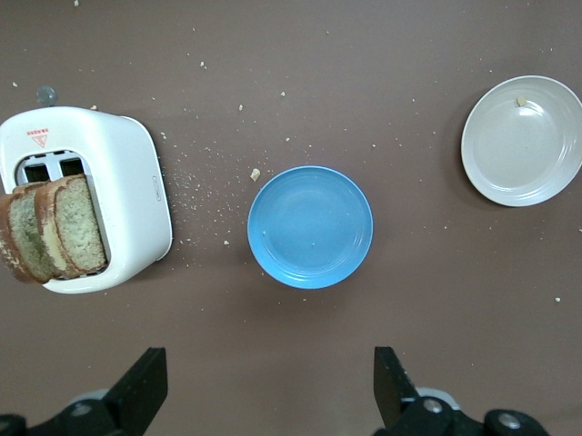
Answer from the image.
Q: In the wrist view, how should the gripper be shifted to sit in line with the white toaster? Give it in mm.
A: 266 to the left / 131 up
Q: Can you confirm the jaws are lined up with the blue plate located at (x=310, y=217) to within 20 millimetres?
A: no
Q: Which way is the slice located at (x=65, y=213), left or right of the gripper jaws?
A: left
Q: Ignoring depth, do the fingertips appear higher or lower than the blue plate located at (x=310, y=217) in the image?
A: lower
